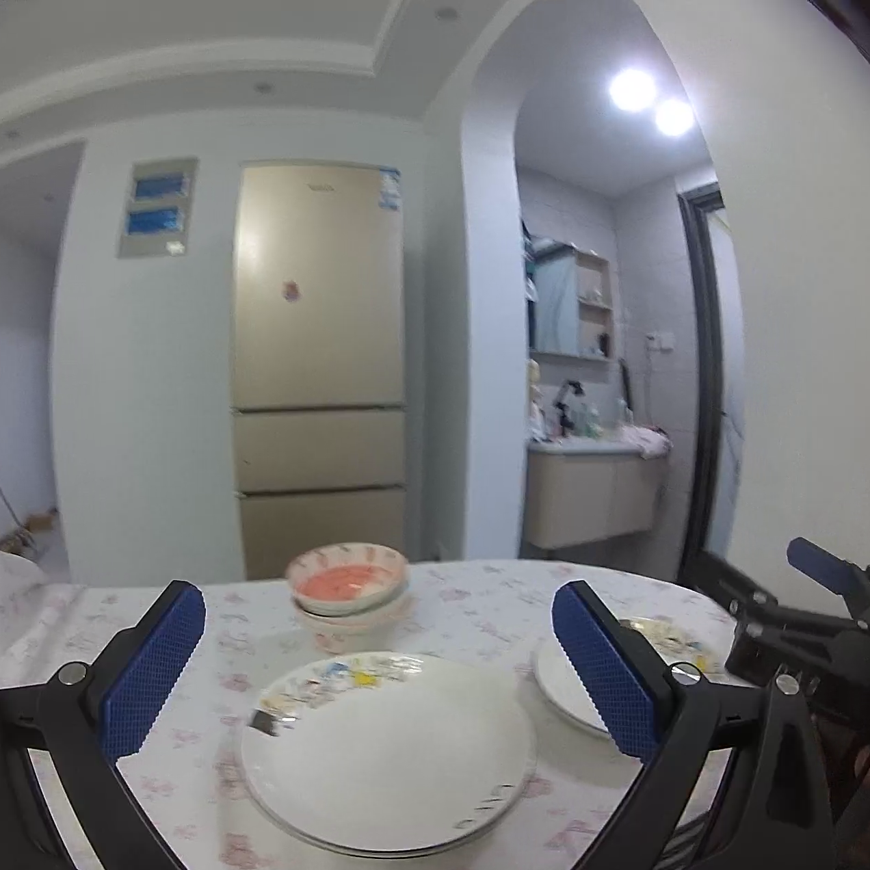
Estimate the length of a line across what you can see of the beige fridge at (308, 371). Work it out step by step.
True size ≈ 50.9 cm
Endpoints: (232, 372), (402, 370)
Size in the image = √((402 − 232)² + (372 − 370)²) = 170 px
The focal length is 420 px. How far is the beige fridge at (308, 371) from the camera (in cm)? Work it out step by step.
Distance from the camera = focal length × true size ÷ size in the image = 420 × 50.9 ÷ 170 = 125.8 cm
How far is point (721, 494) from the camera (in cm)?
150.5
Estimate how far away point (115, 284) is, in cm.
141.8
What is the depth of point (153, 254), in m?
1.44
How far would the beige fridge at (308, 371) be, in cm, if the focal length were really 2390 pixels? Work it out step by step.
Distance from the camera = focal length × true size ÷ size in the image = 2390 × 50.9 ÷ 170 = 715.6 cm
